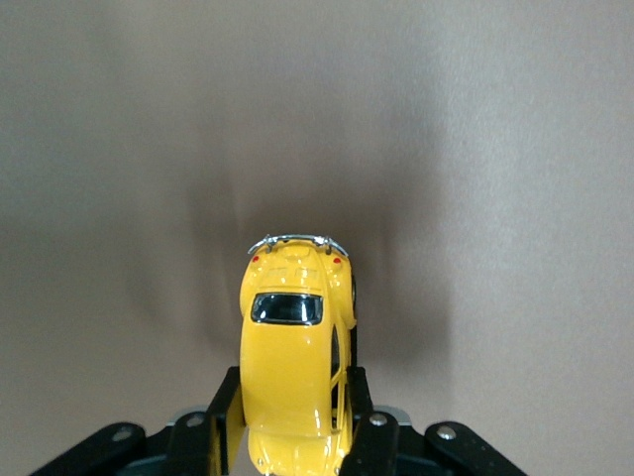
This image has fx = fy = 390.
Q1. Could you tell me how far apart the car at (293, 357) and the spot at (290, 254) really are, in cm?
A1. Between the car at (293, 357) and the spot at (290, 254), the distance is 3.6 centimetres.

